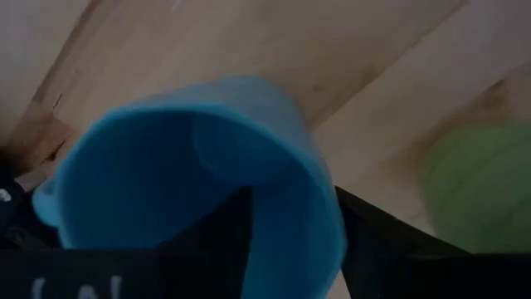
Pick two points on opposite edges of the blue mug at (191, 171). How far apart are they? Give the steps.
Real size ≈ 7.5 cm
Edges: (80, 140), (340, 213)
Size in the image = √((340 - 80)² + (213 - 140)²) = 270 px
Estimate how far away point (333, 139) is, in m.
0.171
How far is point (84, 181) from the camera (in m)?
0.080
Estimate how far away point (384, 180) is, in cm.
18.1
